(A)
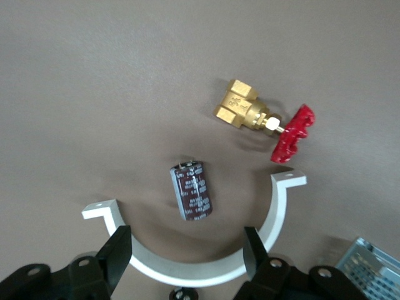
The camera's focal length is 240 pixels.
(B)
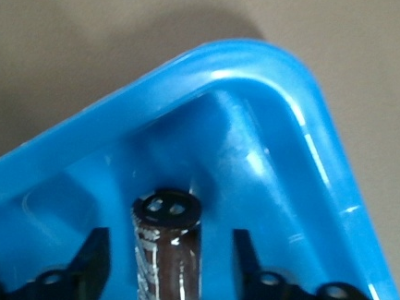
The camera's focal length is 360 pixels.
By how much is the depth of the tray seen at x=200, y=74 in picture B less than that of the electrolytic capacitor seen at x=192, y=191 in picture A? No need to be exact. 9 cm.
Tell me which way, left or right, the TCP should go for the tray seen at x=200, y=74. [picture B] Right.
